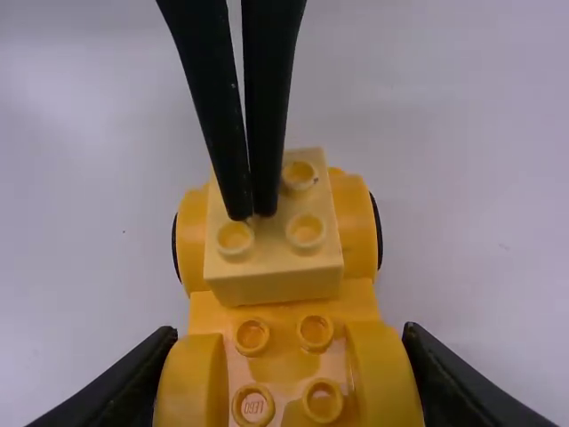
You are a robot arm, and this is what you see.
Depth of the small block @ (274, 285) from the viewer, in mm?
80
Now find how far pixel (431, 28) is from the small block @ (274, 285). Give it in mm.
185
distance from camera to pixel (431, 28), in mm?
192
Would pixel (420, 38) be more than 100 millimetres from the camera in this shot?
Yep
